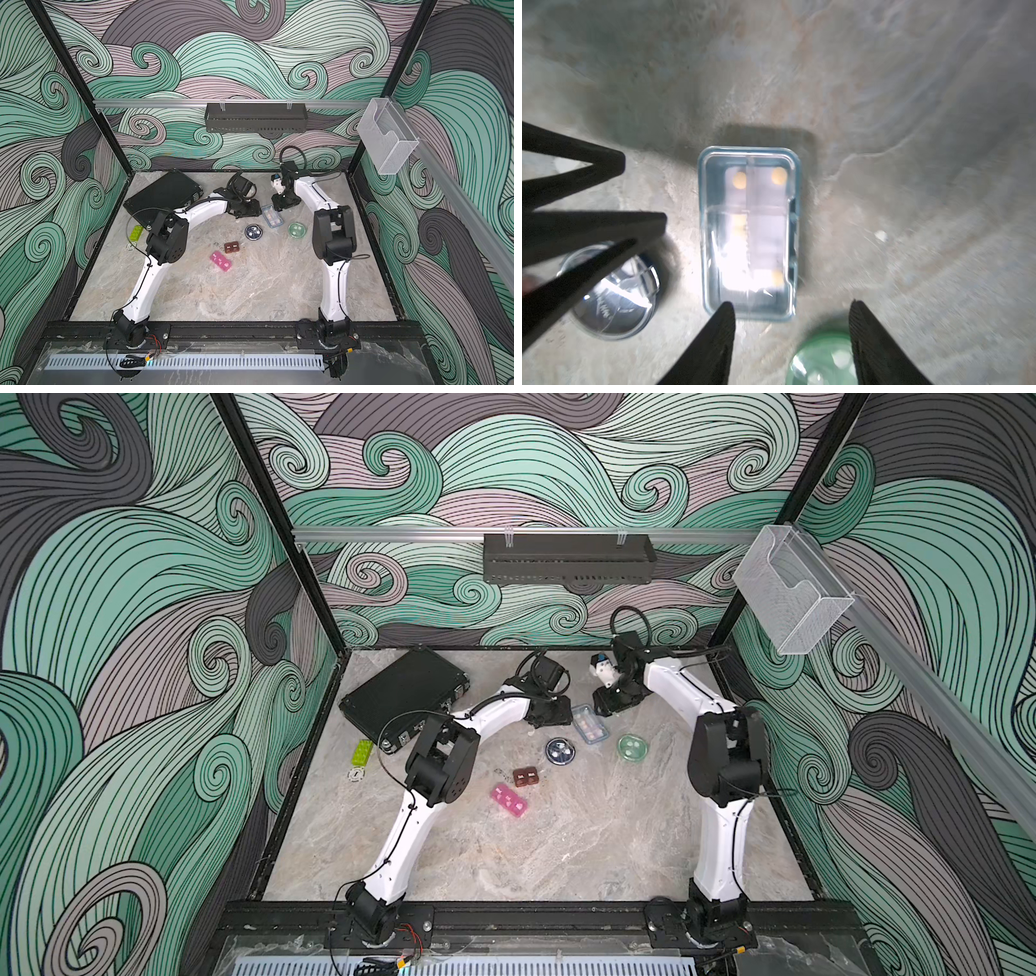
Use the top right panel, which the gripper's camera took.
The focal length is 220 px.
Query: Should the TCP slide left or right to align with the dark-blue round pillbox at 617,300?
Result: left
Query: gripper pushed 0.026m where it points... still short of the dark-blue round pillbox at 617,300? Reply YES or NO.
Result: YES
